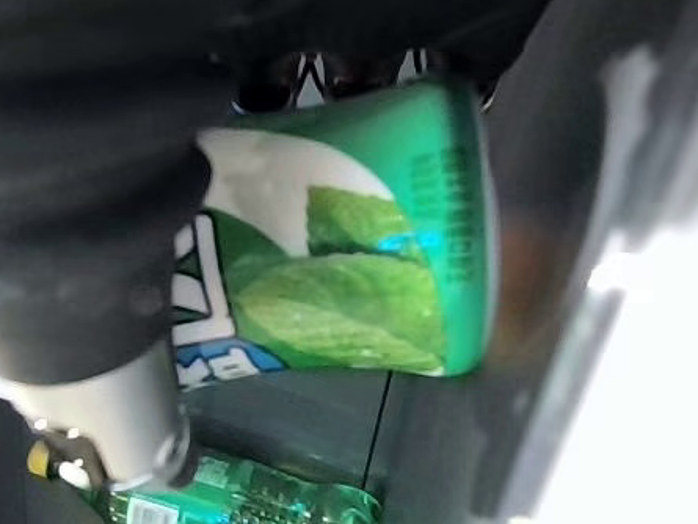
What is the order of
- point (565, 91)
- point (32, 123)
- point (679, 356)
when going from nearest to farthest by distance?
point (32, 123) → point (679, 356) → point (565, 91)

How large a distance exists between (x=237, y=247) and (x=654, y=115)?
6.8cm

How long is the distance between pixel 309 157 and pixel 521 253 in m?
0.061

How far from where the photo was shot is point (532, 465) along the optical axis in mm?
90

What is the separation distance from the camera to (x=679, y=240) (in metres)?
0.073

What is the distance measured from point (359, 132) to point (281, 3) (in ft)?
0.083

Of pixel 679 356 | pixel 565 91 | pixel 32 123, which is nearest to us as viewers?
pixel 32 123

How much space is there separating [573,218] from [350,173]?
0.044 m

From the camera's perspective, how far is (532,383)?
9.5cm

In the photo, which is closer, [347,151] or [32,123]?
[32,123]

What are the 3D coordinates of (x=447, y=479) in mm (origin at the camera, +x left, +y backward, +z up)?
(-27, -137, -60)

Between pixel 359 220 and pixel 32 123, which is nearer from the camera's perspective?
pixel 32 123

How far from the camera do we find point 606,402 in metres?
0.080

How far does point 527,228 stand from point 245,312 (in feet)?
0.233

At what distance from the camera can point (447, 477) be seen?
13.7 centimetres

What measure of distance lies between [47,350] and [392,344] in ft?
0.183

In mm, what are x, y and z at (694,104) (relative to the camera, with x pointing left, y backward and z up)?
(-46, -72, 21)

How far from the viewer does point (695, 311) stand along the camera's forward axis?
71 millimetres

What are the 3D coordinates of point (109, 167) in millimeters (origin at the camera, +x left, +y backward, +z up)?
(25, -52, 10)

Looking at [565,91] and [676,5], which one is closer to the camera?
[676,5]

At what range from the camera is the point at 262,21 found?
69mm

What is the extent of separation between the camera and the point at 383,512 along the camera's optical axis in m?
0.285

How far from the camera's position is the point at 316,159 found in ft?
0.278
